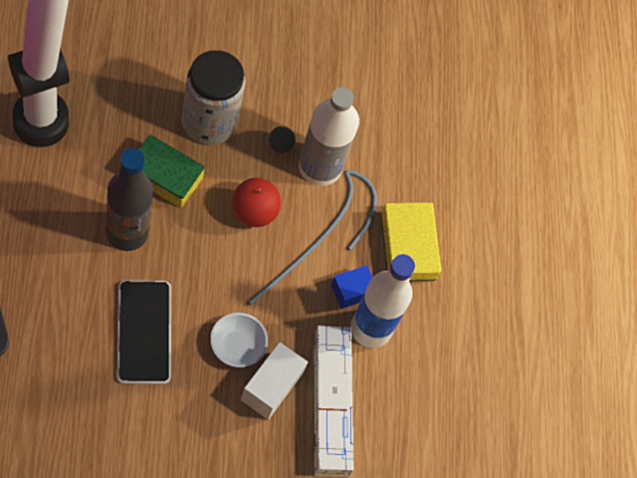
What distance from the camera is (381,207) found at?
7.263ft

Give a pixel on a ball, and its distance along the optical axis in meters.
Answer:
(282,139), 2.192 meters

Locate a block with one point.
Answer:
(350, 286)

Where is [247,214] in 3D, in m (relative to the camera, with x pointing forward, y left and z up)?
(2.124, 0.100, 0.034)

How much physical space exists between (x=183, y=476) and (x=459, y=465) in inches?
14.81

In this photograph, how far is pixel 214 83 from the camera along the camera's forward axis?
6.859 ft

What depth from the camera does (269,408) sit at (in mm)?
2022

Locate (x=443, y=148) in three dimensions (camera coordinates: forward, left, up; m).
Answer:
(2.268, -0.187, 0.135)

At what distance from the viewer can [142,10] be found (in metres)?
2.288

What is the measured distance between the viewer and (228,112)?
2128mm

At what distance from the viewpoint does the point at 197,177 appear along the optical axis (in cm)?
215.1

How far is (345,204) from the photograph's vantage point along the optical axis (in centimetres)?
220.1

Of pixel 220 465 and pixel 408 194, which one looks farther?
pixel 408 194

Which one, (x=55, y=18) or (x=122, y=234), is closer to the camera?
(x=55, y=18)

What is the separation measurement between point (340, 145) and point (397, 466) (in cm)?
44.6

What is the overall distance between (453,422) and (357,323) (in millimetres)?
192

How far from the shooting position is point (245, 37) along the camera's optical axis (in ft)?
7.530

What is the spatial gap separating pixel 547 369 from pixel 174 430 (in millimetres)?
535

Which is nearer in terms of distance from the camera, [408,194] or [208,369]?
[208,369]
